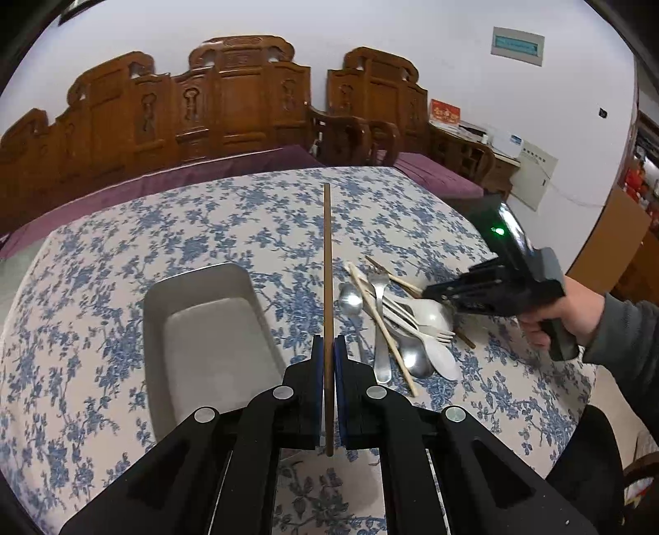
1. hey which is further back, the spot at pixel (x=490, y=278) or the spot at pixel (x=479, y=443)
spot at pixel (x=490, y=278)
2. depth from camera for the spot at pixel (x=356, y=483)
In centimeters, please.
16.6
3. Determine whether the spot at pixel (x=427, y=75) or the spot at pixel (x=315, y=409) is closer to the camera.
spot at pixel (x=315, y=409)
4. Estimate depth: the spot at pixel (x=253, y=263). In centimeters, please.
35.2
5. Let me know the depth of the spot at pixel (x=267, y=250). In centimeters, please.
37.5
6. Q: distance between the spot at pixel (x=490, y=278) and the spot at pixel (x=479, y=443), in centimeters?
26.8
7. Estimate the true distance between the spot at pixel (x=427, y=75) and the spot at pixel (x=253, y=263). In centimeters, please.
173.4
